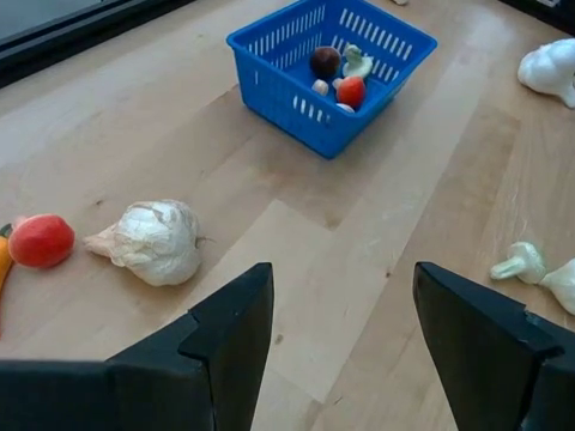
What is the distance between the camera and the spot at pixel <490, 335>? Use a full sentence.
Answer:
The distance between the lens and the spot at pixel <490, 335> is 67 millimetres.
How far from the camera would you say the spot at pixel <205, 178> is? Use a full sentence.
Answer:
The distance between the camera and the spot at pixel <205, 178> comes out to 270 millimetres.
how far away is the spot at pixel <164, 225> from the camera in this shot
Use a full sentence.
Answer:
Relative to the camera, the spot at pixel <164, 225> sits at a depth of 193 millimetres.
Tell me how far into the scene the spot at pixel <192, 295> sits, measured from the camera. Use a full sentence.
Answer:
Looking through the camera, the spot at pixel <192, 295> is about 220 millimetres away.
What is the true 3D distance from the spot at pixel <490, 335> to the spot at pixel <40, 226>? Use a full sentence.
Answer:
The spot at pixel <40, 226> lies at a distance from the spot at pixel <490, 335> of about 212 millimetres.
